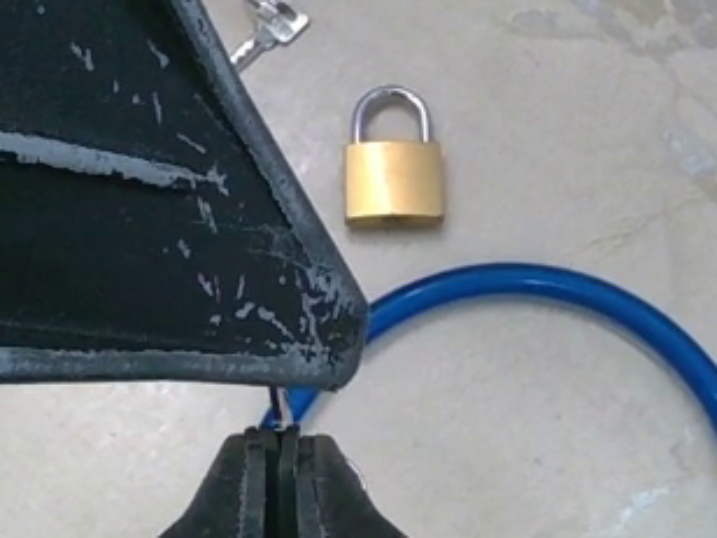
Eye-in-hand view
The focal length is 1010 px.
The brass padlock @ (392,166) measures 3.6 cm across.
